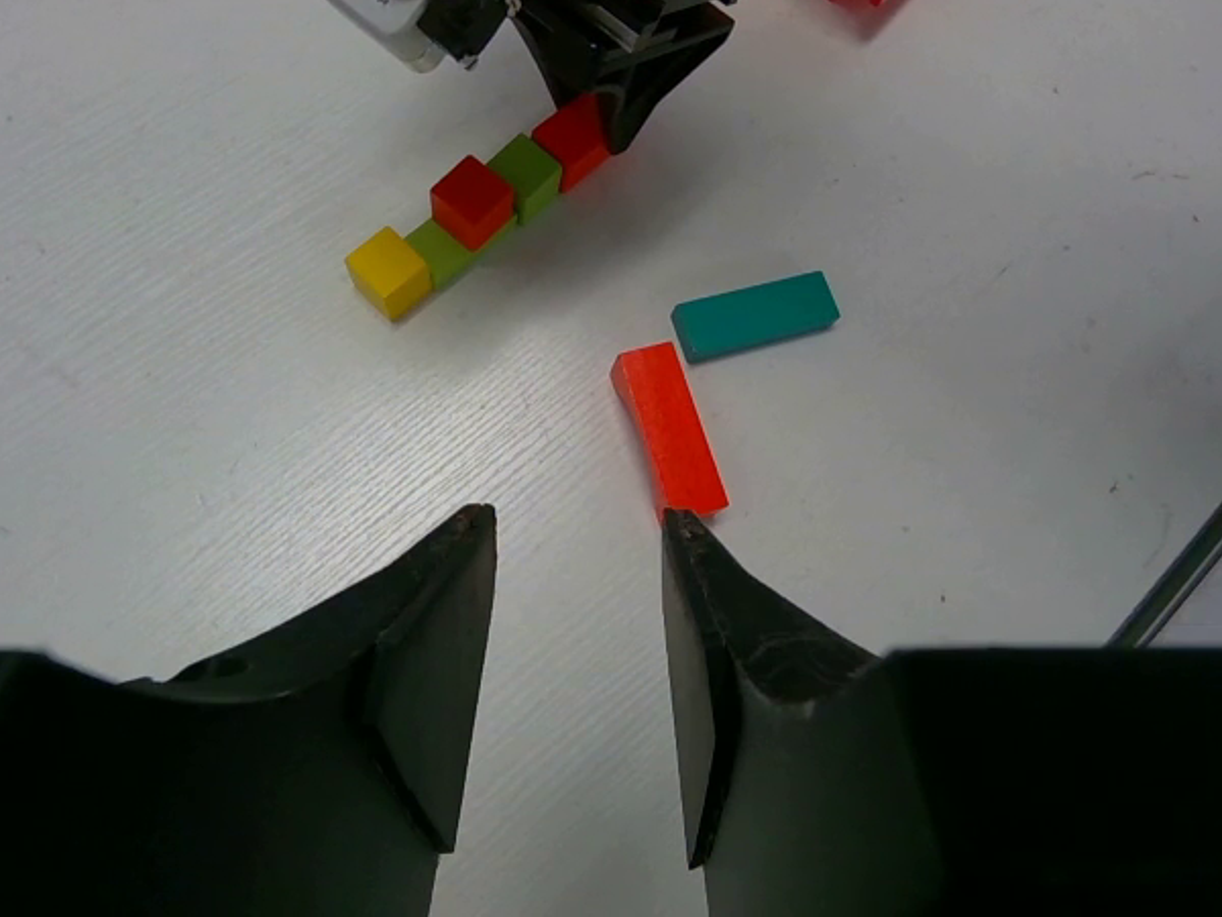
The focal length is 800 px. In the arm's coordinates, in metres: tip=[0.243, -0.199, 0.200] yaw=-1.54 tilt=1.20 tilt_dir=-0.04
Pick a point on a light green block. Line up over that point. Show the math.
Light green block: at (522, 164)
Going straight down, the gripper lands at: (512, 613)
Gap right in the picture ~ -0.005 m
Gap up in the picture ~ 0.192 m
Picture right, in the arm's axes = (cos(yaw), sin(yaw)) = (cos(-1.54), sin(-1.54)) = (0.031, -1.000)
Picture up, in the arm's axes = (-sin(yaw), cos(yaw)) = (1.000, 0.031)
Move = gap right * picture right + gap up * picture up = -0.005 * (0.031, -1.000) + 0.192 * (1.000, 0.031) = (0.192, 0.011) m
Target = tip + move = (0.243, -0.199) + (0.192, 0.011) = (0.435, -0.188) m
Distance to move = sqrt(0.192**2 + 0.011**2) = 0.192 m
Lined up before moving (within 0.02 m)? 0.192 >= 0.02, so no
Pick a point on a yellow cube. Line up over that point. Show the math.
Yellow cube: at (390, 274)
Going straight down, the gripper lands at: (512, 613)
Gap right in the picture ~ -0.058 m
Gap up in the picture ~ 0.135 m
Picture right, in the arm's axes = (cos(yaw), sin(yaw)) = (cos(-1.54), sin(-1.54)) = (0.031, -1.000)
Picture up, in the arm's axes = (-sin(yaw), cos(yaw)) = (1.000, 0.031)
Move = gap right * picture right + gap up * picture up = -0.058 * (0.031, -1.000) + 0.135 * (1.000, 0.031) = (0.133, 0.062) m
Target = tip + move = (0.243, -0.199) + (0.133, 0.062) = (0.376, -0.137) m
Distance to move = sqrt(0.133**2 + 0.062**2) = 0.147 m
Lined up before moving (within 0.02 m)? 0.147 >= 0.02, so no
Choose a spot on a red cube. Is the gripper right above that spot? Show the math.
Red cube: at (471, 198)
Going straight down, the gripper lands at: (512, 613)
Gap right in the picture ~ -0.027 m
Gap up in the picture ~ 0.166 m
Picture right, in the arm's axes = (cos(yaw), sin(yaw)) = (cos(-1.54), sin(-1.54)) = (0.031, -1.000)
Picture up, in the arm's axes = (-sin(yaw), cos(yaw)) = (1.000, 0.031)
Move = gap right * picture right + gap up * picture up = -0.027 * (0.031, -1.000) + 0.166 * (1.000, 0.031) = (0.165, 0.032) m
Target = tip + move = (0.243, -0.199) + (0.165, 0.032) = (0.408, -0.167) m
Distance to move = sqrt(0.165**2 + 0.032**2) = 0.168 m
Lined up (within 0.02 m)? 0.168 >= 0.02, so no
